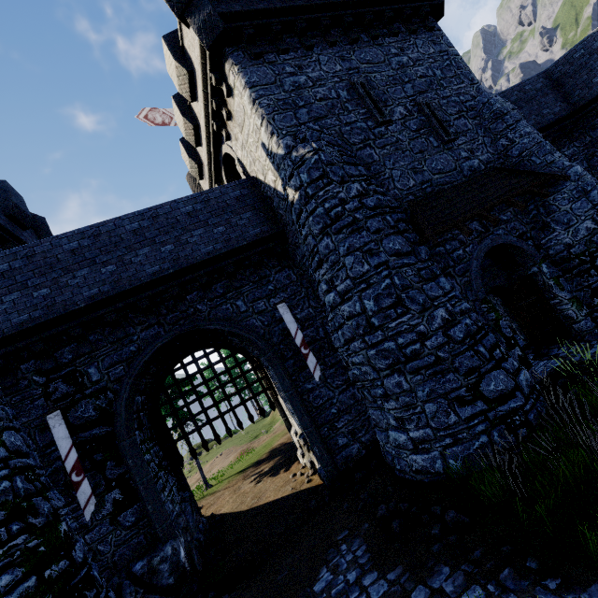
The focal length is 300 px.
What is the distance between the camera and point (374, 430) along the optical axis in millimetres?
10625

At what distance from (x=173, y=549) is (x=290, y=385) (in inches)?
211

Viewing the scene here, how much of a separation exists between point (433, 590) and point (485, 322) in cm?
679

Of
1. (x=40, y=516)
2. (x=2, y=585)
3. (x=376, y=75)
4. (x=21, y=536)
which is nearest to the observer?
(x=2, y=585)

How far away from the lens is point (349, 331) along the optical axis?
824 centimetres

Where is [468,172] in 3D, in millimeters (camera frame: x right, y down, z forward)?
(6044, -4512, 10656)

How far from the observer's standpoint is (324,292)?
907cm

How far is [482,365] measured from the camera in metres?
7.17

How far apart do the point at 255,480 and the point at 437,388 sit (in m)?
11.3

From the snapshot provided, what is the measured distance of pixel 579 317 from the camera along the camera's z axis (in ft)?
32.2

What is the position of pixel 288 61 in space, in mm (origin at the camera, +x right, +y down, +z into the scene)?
(-361, -7990, 10047)

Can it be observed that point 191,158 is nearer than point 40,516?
No

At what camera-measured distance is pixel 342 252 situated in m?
8.14

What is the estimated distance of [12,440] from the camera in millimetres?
6344

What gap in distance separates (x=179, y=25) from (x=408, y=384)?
45.5 feet

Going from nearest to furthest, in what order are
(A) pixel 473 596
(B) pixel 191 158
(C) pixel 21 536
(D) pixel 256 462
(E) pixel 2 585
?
(A) pixel 473 596, (E) pixel 2 585, (C) pixel 21 536, (B) pixel 191 158, (D) pixel 256 462

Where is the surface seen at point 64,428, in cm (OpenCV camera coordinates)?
(-609, 336, 777)

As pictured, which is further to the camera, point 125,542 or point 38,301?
point 38,301

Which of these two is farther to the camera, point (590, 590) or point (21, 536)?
point (21, 536)

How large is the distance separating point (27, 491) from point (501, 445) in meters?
9.85

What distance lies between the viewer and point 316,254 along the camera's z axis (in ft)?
29.8

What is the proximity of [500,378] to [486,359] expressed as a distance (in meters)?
0.52

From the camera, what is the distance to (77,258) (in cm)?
940
